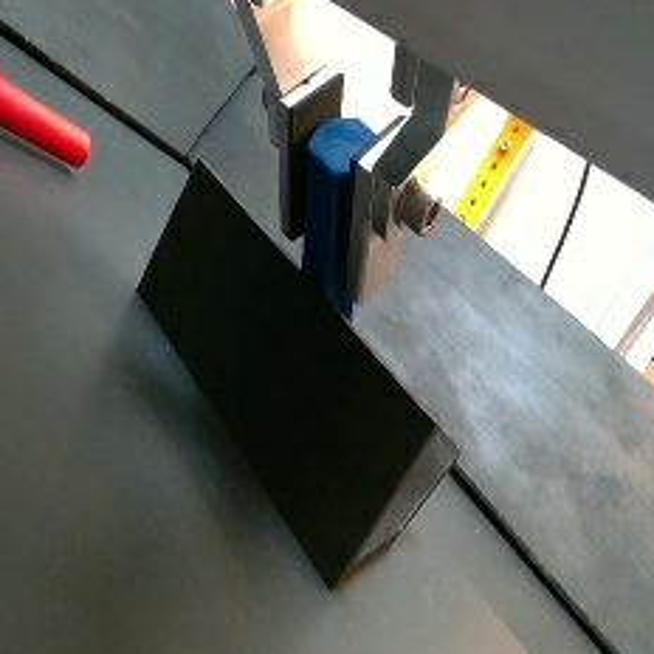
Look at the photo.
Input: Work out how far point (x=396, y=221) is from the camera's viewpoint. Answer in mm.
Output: 116 millimeters
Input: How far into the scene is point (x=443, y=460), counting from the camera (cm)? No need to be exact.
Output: 18 centimeters
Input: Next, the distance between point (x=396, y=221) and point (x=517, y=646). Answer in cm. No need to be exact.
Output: 16 centimeters
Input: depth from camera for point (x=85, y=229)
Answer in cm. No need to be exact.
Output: 19 centimeters
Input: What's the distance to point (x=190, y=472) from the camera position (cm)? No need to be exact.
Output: 12 centimeters
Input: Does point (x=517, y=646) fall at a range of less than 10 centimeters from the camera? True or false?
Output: false
